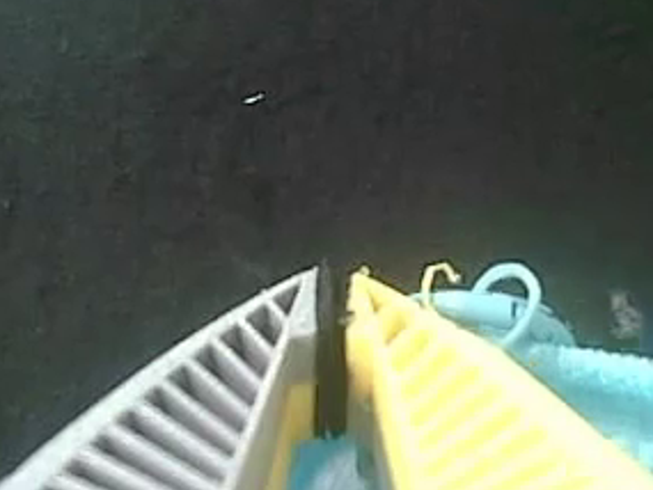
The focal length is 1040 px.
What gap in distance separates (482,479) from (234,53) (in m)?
0.290

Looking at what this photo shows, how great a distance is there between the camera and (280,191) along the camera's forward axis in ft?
1.147

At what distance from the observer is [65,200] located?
0.373 meters

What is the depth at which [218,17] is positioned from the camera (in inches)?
14.90

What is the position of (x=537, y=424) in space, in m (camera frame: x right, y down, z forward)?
(0.021, 0.018, 0.104)

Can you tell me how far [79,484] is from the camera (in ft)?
0.321

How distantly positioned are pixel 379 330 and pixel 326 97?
0.235 meters

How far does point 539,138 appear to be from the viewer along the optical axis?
32.9cm

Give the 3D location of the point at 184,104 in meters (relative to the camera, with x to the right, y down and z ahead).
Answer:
(-0.050, -0.050, 0.371)

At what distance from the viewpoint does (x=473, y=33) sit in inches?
13.66

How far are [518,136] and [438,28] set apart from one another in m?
0.050

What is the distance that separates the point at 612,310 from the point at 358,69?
0.120 metres

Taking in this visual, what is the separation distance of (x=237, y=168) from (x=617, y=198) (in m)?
0.128

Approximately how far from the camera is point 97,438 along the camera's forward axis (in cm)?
10.4

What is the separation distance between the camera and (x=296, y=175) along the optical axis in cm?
35.0

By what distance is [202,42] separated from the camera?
0.377 m

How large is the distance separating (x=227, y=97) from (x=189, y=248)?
0.182 ft

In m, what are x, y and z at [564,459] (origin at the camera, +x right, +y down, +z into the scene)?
(0.022, 0.020, 0.099)
